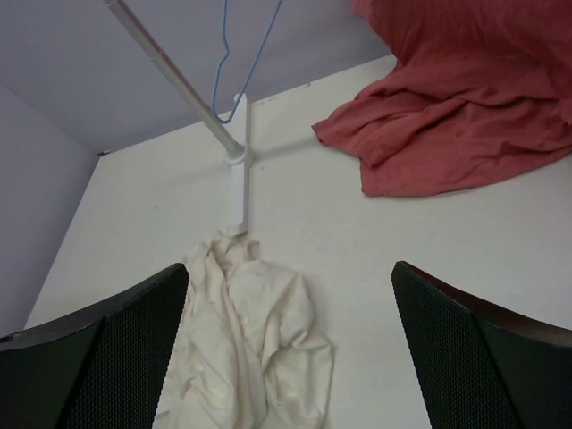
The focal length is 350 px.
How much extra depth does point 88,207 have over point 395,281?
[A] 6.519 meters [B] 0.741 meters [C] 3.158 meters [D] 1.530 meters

B

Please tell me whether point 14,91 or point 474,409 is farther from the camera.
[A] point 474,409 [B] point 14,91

B

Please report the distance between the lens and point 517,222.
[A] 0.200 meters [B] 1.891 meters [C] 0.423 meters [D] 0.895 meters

C

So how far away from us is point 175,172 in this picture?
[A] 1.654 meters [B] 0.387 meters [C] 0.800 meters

C

